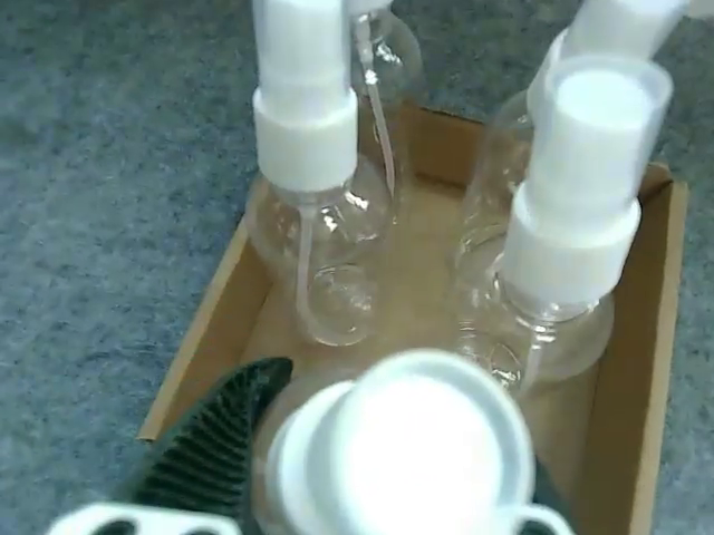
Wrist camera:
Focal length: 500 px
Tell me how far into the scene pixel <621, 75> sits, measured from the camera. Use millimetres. 81 mm.
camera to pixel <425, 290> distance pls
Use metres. 0.219 m.
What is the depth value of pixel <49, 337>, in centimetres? 21.6 cm.
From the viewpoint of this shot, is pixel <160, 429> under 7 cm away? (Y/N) N.
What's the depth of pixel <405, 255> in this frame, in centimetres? 22.5 cm.
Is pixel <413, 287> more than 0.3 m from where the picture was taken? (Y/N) N.
